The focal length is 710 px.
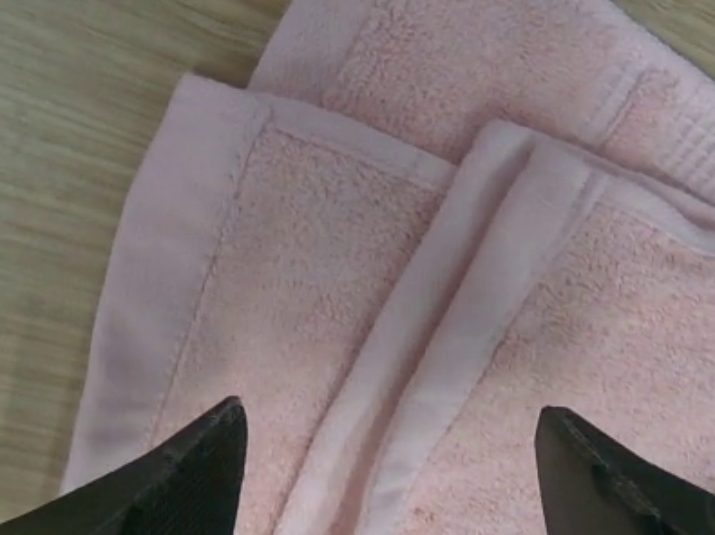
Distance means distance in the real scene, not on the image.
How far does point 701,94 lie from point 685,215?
2.7 cm

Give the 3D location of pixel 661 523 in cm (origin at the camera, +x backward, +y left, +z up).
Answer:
(-7.8, -3.5, -3.0)

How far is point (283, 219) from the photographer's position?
155 mm

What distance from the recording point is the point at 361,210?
0.512ft

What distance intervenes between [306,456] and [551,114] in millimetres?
100

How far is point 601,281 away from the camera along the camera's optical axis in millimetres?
164

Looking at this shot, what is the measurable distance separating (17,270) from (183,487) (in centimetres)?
8.0

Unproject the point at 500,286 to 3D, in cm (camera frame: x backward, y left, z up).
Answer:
(-16.2, -3.3, -0.4)

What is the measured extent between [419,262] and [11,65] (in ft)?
0.292

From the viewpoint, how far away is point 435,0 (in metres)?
0.143

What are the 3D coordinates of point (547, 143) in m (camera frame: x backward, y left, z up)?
(-0.151, -0.041, 0.026)

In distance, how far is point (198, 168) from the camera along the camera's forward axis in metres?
0.150

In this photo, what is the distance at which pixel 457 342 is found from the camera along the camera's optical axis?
0.166 meters

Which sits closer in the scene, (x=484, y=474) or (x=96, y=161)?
(x=96, y=161)

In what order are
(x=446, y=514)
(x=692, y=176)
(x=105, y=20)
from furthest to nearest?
(x=446, y=514) → (x=692, y=176) → (x=105, y=20)

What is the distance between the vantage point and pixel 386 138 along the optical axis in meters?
0.151

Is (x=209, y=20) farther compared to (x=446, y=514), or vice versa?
(x=446, y=514)

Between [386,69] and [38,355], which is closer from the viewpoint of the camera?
[386,69]

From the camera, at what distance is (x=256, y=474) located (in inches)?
7.03

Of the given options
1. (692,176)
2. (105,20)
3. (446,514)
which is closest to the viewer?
(105,20)

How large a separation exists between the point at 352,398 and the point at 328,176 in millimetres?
54

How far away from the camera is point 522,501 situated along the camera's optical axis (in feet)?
0.612

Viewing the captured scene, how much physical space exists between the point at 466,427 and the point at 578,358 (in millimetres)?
33
